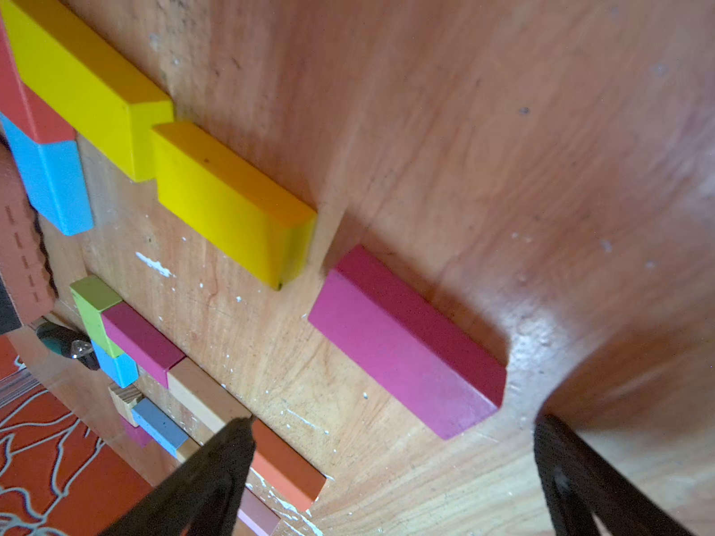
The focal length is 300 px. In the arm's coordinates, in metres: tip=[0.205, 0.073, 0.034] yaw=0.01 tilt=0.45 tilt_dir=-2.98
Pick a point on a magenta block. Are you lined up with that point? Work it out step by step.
Magenta block: pixel (408, 343)
Going straight down, the gripper lands at: (408, 412)
Offset right in the picture ≈ -0.002 m
Offset up in the picture ≈ 0.028 m
Picture right, in the arm's axes = (cos(yaw), sin(yaw)) = (cos(0.01), sin(0.01)) = (1.000, 0.010)
Picture up, in the arm's axes = (-sin(yaw), cos(yaw)) = (-0.010, 1.000)
Move = offset right · picture right + offset up · picture up = -0.002 · (1.000, 0.010) + 0.028 · (-0.010, 1.000) = (-0.002, 0.028) m
Target = tip + move = (0.205, 0.073) + (-0.002, 0.028) = (0.203, 0.101) m
Distance to move = √((-0.002)² + 0.028²) = 0.028 m
Lined up (within 0.02 m)? 0.028 ≥ 0.02, so no
